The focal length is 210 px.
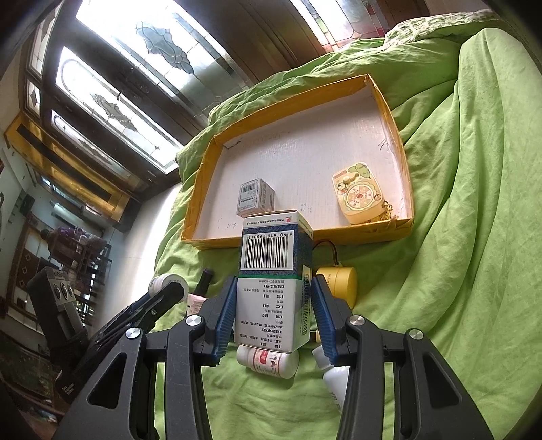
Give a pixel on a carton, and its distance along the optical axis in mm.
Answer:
(274, 280), 101 mm

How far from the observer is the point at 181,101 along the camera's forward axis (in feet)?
3.420

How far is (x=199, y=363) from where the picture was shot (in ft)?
0.209

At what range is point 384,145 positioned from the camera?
21.0cm

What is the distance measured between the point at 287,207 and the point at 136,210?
277.7cm

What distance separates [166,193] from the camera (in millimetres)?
1933

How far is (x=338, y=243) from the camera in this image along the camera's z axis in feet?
0.645

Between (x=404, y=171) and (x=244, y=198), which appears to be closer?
(x=404, y=171)

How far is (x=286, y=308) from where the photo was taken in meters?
0.093

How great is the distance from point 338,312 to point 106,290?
3110 mm

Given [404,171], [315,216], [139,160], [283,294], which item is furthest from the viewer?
[139,160]

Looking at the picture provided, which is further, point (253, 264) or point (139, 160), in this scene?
point (139, 160)

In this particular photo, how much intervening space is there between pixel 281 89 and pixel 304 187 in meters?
0.199

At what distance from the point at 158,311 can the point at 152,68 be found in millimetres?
1351

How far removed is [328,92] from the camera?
257mm

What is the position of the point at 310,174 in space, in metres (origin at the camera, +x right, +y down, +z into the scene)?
(0.049, -0.071, 0.259)

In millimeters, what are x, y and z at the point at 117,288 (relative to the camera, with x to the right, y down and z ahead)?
(-1772, 675, 1829)

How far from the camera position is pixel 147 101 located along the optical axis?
101.2cm
